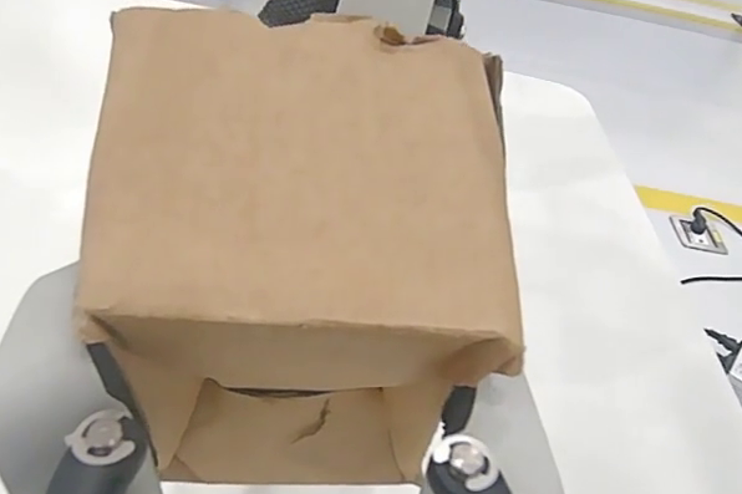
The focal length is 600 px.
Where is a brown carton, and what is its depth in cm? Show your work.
Position in the image: (298, 264)
Endpoints: (82, 238), (513, 265)
Size in pixels = √((513 - 82)² + (265 - 238)²) = 432 px
Physical size ≈ 7.2 cm
Depth = focal length · physical size / size in pixels = 600 · 7.2 / 432 = 10.0 cm
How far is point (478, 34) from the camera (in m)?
2.283
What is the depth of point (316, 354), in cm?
10.0
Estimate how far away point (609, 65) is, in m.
2.211
